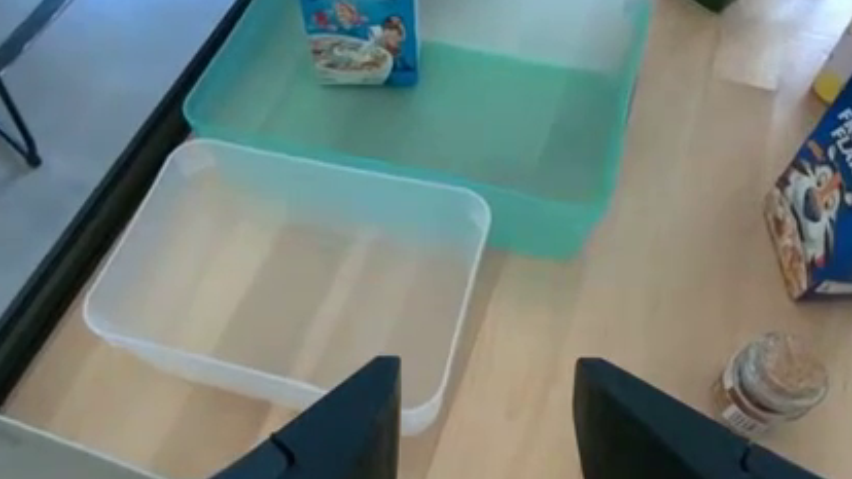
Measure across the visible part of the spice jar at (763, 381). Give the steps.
Real size ~ 4.0 cm
Edges: (737, 352), (795, 418)
Apparent size = sqrt((795 - 737)**2 + (418 - 352)**2) = 88 px
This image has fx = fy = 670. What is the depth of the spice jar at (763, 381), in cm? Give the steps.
Distance = focal length * real size / apparent size = 670 * 4.0 / 88 = 30.5 cm
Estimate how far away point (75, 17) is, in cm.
183.5
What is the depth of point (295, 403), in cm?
35.2
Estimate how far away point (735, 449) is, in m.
0.073
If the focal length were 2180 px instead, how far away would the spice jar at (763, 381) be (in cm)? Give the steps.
Distance = focal length * real size / apparent size = 2180 * 4.0 / 88 = 99.1 cm
